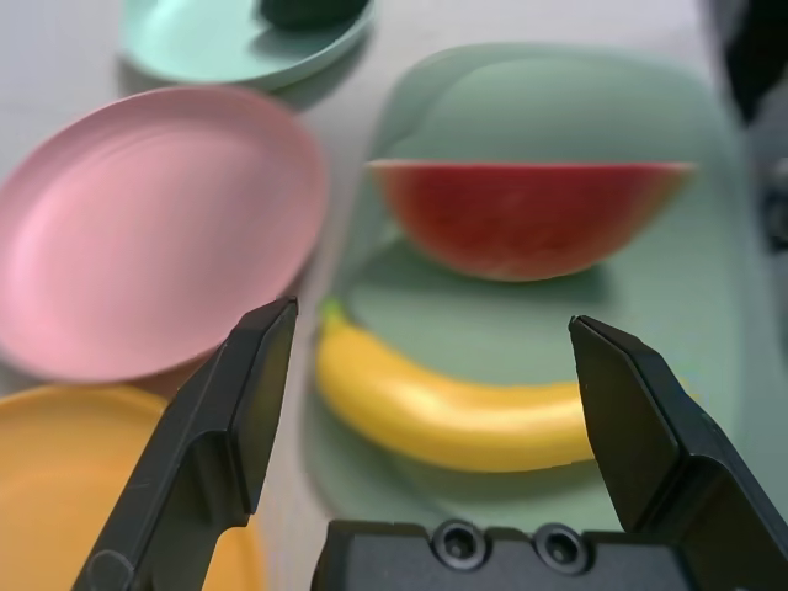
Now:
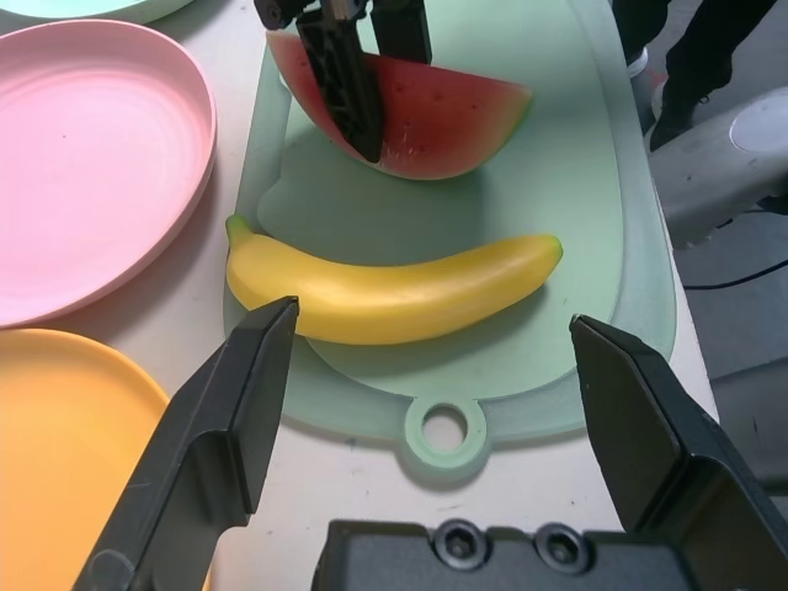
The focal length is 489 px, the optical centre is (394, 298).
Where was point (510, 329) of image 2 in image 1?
hidden
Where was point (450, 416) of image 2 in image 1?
hidden
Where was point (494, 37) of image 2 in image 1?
[612, 142]
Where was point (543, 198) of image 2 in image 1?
[656, 326]
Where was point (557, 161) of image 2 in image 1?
[674, 286]
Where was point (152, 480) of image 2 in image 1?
on the gripper
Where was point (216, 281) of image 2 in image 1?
[298, 361]
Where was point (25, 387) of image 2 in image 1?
[98, 441]
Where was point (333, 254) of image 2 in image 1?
[422, 352]
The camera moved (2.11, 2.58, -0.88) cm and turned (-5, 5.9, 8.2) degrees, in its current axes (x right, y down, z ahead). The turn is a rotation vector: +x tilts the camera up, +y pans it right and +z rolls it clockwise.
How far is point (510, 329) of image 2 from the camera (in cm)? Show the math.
Same point in image 1: hidden, so can't triangulate
Depth ≈ 20.9 cm
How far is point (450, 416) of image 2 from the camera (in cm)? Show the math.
Same point in image 1: hidden, so can't triangulate
Depth ≈ 19.9 cm
